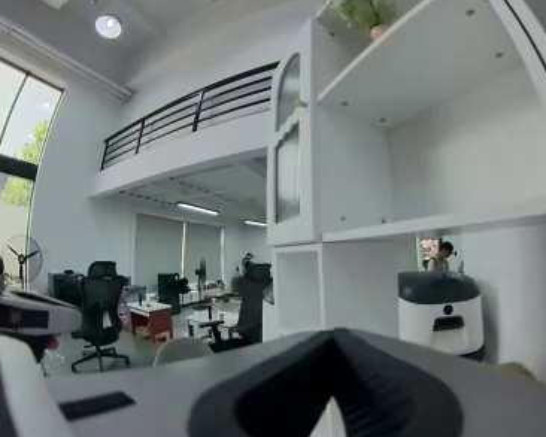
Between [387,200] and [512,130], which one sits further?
[387,200]

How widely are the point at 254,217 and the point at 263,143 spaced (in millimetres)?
3741

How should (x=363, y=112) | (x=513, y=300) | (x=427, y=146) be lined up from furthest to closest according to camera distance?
(x=513, y=300)
(x=363, y=112)
(x=427, y=146)

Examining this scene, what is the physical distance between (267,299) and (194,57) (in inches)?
158.50

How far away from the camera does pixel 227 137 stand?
2625 millimetres

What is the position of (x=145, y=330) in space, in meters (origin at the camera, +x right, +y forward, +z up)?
(-1.998, 3.211, -1.647)

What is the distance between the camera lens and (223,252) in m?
6.799

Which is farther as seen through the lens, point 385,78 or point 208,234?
point 208,234

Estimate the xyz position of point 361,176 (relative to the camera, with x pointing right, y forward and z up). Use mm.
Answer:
(206, 498, 100)

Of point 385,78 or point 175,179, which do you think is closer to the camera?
point 385,78

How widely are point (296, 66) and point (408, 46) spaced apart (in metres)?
0.391

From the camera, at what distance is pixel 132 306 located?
3.268m

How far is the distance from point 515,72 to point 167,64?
4.981 meters

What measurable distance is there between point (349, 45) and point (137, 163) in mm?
3719

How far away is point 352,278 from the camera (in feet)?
1.466

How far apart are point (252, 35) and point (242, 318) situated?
3.745 metres

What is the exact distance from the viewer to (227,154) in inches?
102.11

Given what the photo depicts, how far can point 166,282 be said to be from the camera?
567.7 centimetres

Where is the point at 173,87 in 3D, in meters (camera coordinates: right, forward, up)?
(-1.752, 3.534, 2.146)

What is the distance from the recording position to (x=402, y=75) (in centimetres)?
34.9

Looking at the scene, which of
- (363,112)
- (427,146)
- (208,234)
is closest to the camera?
(427,146)

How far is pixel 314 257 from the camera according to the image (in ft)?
2.326

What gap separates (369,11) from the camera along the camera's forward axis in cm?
36.5
